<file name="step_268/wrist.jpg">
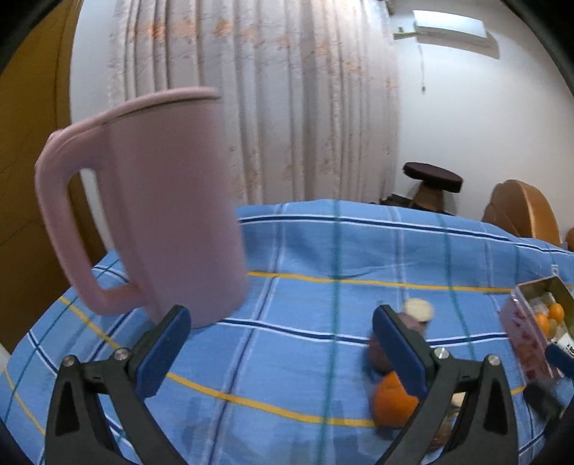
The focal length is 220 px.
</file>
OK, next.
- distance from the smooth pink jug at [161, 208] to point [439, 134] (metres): 2.567
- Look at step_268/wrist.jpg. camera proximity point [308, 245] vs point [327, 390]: point [327, 390]
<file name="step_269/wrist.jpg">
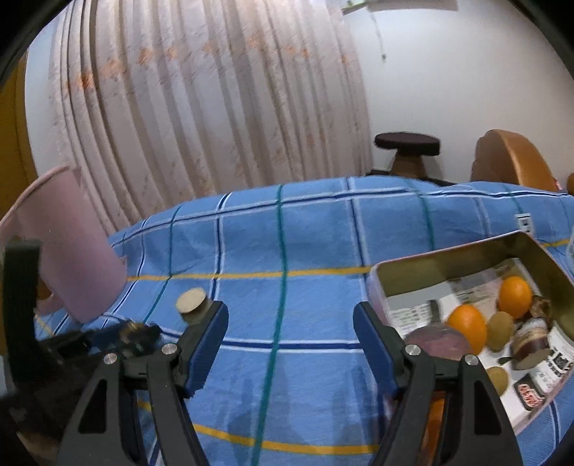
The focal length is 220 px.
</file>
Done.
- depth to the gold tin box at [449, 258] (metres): 0.149
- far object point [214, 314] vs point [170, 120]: point [170, 120]
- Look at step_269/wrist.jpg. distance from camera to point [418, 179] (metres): 1.628
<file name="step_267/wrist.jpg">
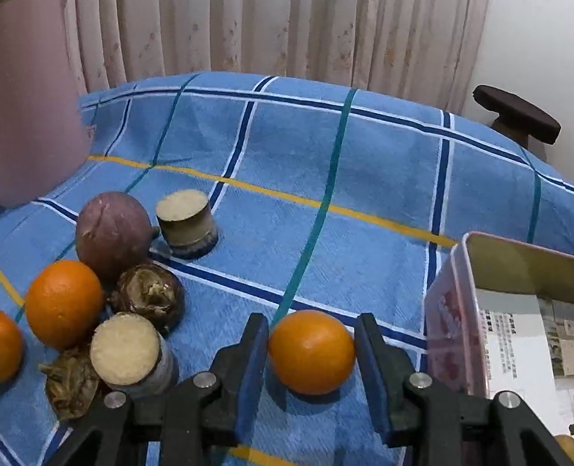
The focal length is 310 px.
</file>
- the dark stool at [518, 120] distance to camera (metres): 1.274
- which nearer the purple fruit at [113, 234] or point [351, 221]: purple fruit at [113, 234]
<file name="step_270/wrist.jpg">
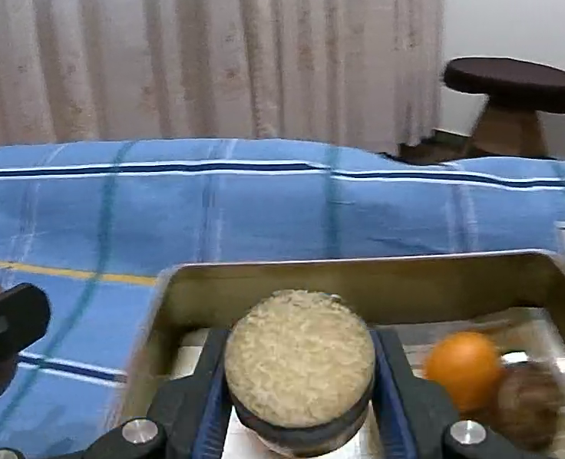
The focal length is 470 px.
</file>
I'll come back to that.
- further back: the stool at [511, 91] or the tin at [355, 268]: stool
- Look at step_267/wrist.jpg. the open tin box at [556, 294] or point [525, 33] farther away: point [525, 33]
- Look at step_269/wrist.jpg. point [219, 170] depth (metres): 1.046
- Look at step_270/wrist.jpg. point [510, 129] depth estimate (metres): 1.745
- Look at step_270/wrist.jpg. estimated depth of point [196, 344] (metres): 0.239
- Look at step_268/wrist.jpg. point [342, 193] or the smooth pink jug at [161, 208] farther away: point [342, 193]
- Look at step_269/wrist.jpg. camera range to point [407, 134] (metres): 1.631
